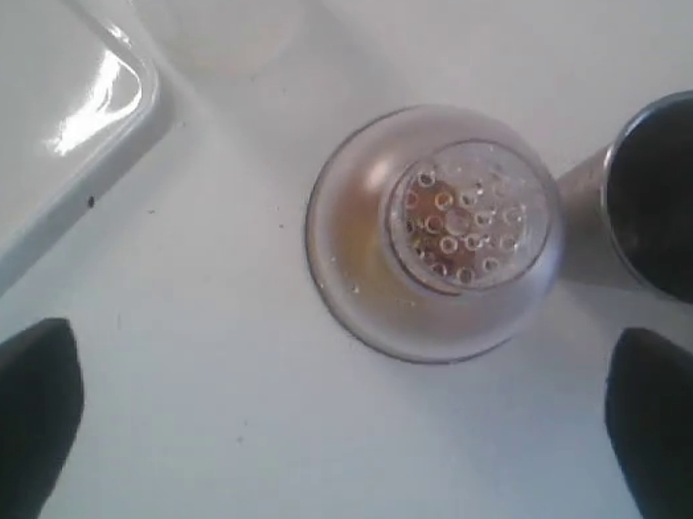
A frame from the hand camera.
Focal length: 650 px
* **the point at (135, 45) distance to camera:** 368 millimeters.
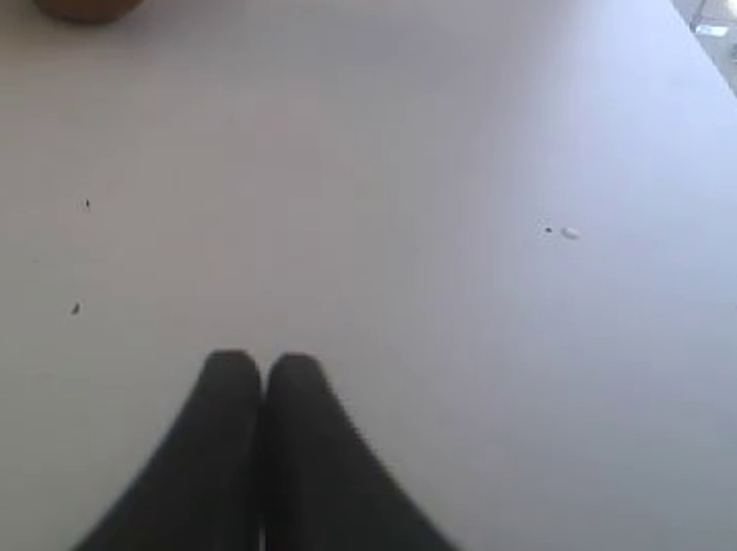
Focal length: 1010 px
* **the point at (579, 31) distance to camera:** 583 millimeters.
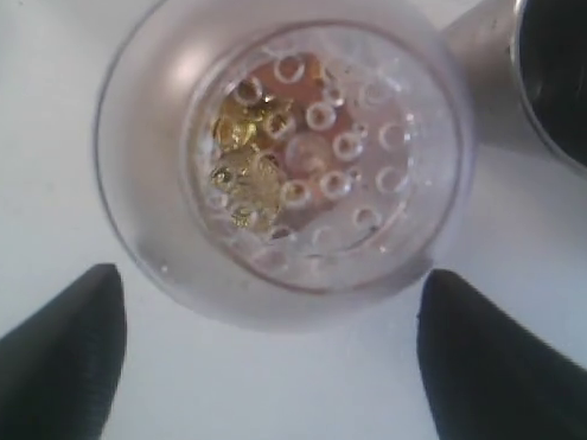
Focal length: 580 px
* **the point at (4, 163) distance to camera:** 270 millimeters.
